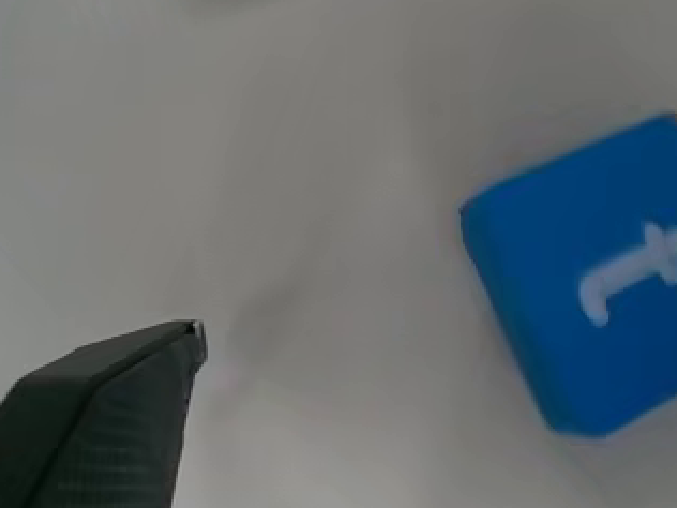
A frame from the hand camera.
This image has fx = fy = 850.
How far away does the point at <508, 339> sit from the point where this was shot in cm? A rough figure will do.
12
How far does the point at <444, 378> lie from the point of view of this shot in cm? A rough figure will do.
12
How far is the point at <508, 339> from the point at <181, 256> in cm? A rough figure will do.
5
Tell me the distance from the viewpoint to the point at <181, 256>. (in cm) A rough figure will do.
13
